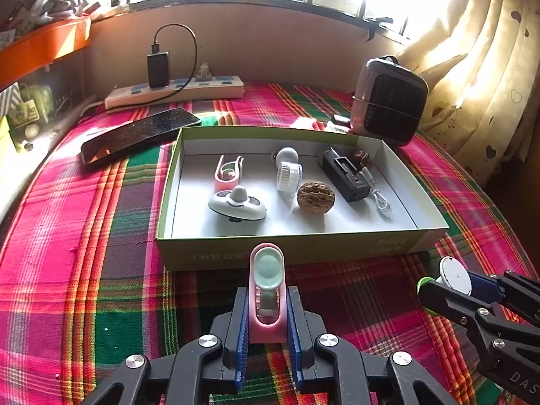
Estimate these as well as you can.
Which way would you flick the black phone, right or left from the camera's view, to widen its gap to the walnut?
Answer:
left
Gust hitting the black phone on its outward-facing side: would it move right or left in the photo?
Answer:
right
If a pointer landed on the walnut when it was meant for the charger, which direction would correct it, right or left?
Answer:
left
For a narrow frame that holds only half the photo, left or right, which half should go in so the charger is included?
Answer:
left
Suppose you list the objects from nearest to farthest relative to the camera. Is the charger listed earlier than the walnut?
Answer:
no
